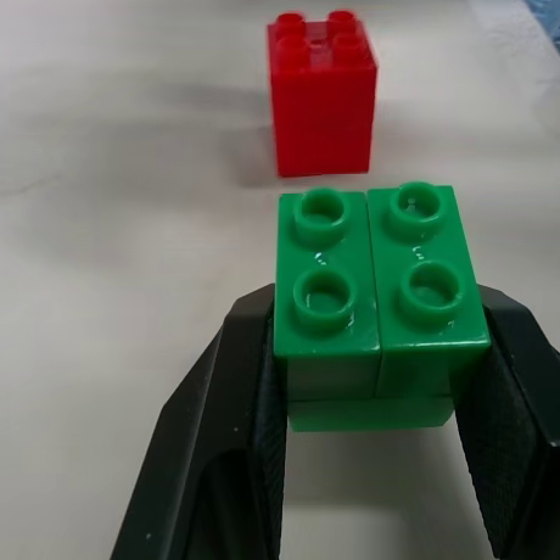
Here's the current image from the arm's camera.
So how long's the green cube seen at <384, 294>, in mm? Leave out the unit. 47
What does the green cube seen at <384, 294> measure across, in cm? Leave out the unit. 3.3
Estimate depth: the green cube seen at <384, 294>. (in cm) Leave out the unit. 7.7
